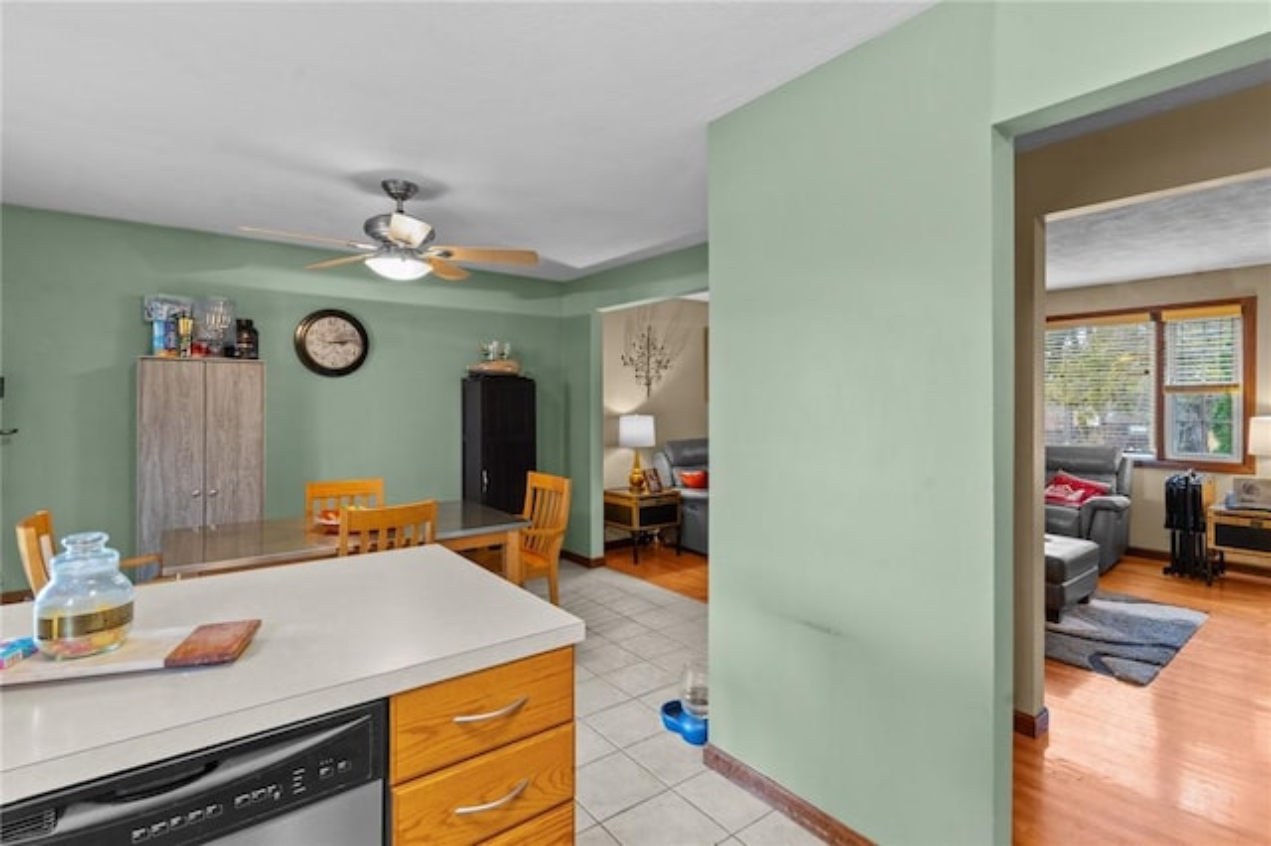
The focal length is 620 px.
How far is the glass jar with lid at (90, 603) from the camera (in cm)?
105.8
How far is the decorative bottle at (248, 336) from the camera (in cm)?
399.6
